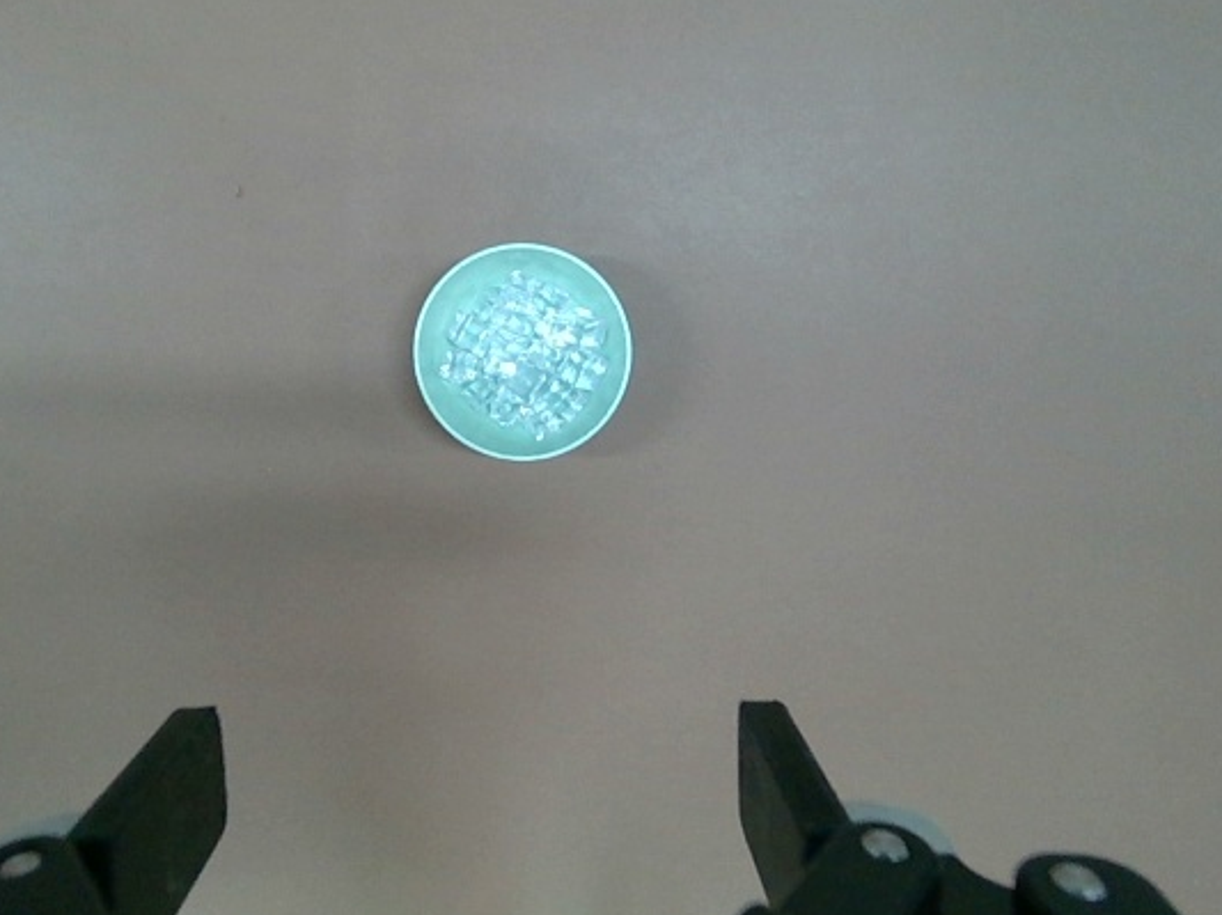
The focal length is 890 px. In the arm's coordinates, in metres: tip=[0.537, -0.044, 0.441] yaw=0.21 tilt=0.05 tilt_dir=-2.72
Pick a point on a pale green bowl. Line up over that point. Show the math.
Pale green bowl: at (484, 269)
Where the gripper would land: (547, 408)
Error right in the image: about -0.037 m
Error up in the image: about 0.090 m
Image right, in the arm's axes = (cos(yaw), sin(yaw)) = (cos(0.21), sin(0.21)) = (0.978, 0.208)
Image up, in the arm's axes = (-sin(yaw), cos(yaw)) = (-0.208, 0.978)
Move = error right * image right + error up * image up = -0.037 * (0.978, 0.208) + 0.090 * (-0.208, 0.978) = (-0.055, 0.080) m
Goal = tip + move = (0.537, -0.044) + (-0.055, 0.080) = (0.482, 0.036) m
Length of the move = sqrt((-0.055)^2 + 0.080^2) = 0.097 m
Lined up before moving (within 0.02 m)? 0.097 >= 0.02, so no
